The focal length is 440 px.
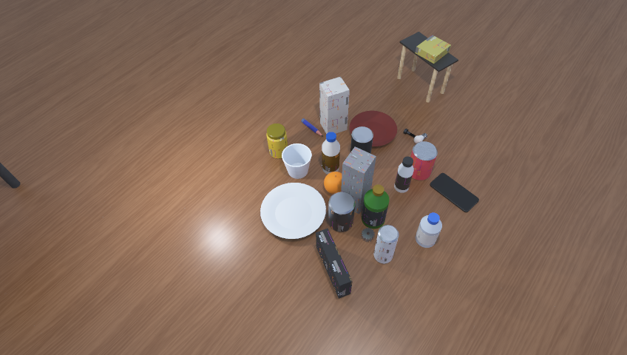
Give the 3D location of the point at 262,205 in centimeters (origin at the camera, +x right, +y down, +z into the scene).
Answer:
(-15.2, 8.5, 130.7)

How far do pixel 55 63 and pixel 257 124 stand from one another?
2.957 ft

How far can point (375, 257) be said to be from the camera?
120.5 centimetres

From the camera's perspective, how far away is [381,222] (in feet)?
4.13

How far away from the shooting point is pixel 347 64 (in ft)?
5.57

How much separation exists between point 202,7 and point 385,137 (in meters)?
1.08

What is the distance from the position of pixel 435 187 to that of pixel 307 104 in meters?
0.55

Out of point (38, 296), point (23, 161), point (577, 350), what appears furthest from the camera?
point (23, 161)

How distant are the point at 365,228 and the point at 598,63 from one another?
46.41 inches

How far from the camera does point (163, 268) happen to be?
48.08 inches

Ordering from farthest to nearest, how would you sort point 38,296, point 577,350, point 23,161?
point 23,161 > point 38,296 > point 577,350

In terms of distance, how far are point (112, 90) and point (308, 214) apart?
0.93 m

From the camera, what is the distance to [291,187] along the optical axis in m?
1.35

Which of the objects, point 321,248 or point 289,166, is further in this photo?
point 289,166

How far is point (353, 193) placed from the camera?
1.24m

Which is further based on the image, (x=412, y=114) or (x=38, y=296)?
(x=412, y=114)

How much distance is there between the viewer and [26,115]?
1.58m

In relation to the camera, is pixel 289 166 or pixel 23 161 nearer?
pixel 289 166

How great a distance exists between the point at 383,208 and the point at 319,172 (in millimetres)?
289

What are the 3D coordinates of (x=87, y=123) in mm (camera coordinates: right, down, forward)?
(-802, -190, 1547)

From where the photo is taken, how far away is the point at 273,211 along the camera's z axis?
51.73 inches

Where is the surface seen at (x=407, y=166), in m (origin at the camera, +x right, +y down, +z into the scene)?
(0.269, -0.031, 1.252)

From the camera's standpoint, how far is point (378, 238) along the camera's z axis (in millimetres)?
1124
